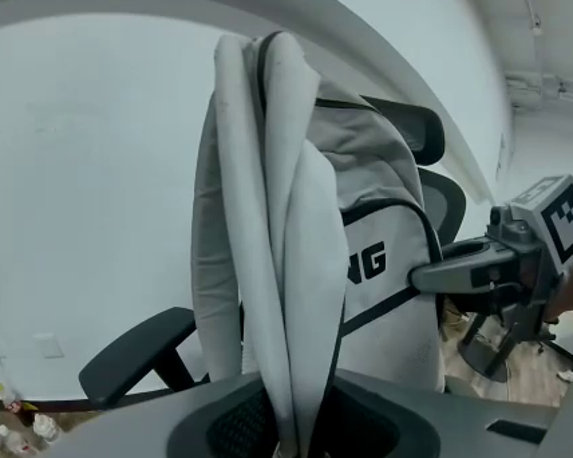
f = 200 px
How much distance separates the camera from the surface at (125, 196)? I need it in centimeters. 42 cm
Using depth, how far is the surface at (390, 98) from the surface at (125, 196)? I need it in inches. 39 in
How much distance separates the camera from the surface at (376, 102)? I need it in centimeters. 47 cm
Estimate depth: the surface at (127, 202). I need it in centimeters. 43 cm
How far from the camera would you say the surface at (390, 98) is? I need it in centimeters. 75 cm
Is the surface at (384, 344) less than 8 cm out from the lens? no
